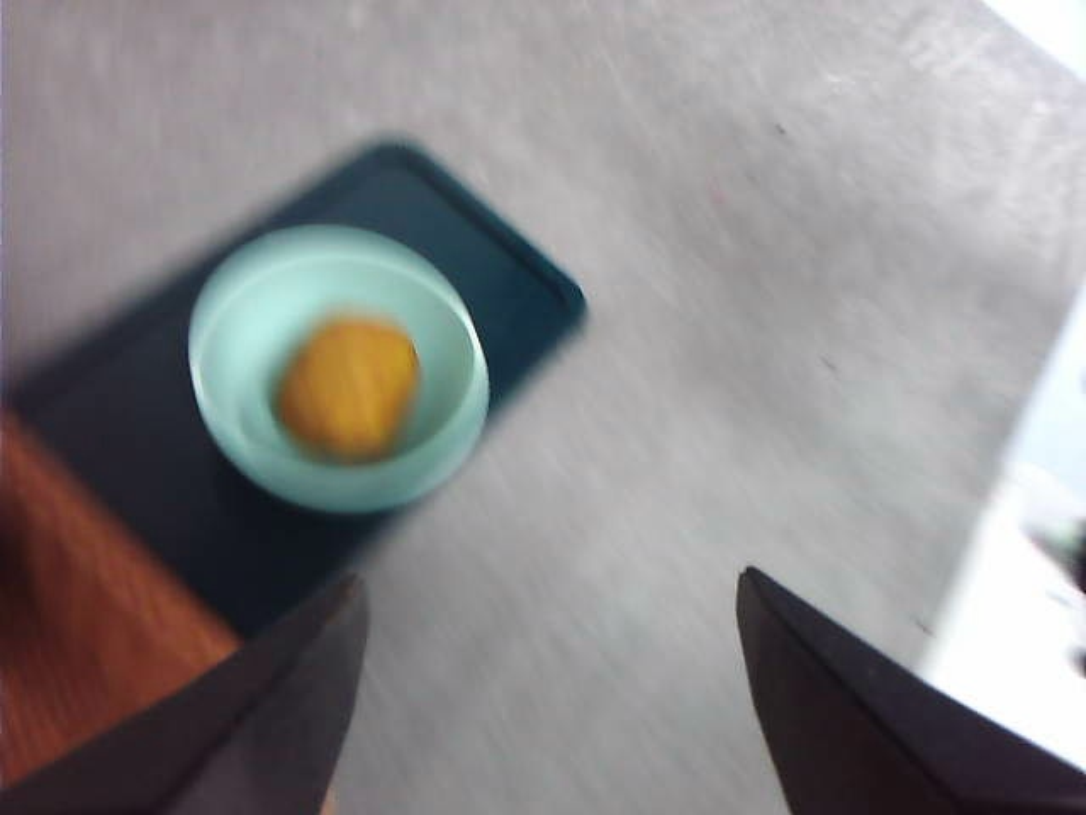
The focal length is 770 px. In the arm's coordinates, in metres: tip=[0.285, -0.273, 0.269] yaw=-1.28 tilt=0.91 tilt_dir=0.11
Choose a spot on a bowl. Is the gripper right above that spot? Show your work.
Bowl: at (302, 275)
Spot straight below the gripper: (431, 764)
Error right in the image ≈ -0.082 m
Error up in the image ≈ 0.206 m
Image right, in the arm's axes = (cos(yaw), sin(yaw)) = (cos(-1.28), sin(-1.28)) = (0.287, -0.958)
Image up, in the arm's axes = (-sin(yaw), cos(yaw)) = (0.958, 0.287)
Move = error right × image right + error up × image up = -0.082 × (0.287, -0.958) + 0.206 × (0.958, 0.287) = (0.174, 0.138) m
Target = tip + move = (0.285, -0.273) + (0.174, 0.138) = (0.459, -0.135) m
Distance to move = √(0.174² + 0.138²) = 0.222 m
Lined up (within 0.02 m)? 0.222 ≥ 0.02, so no
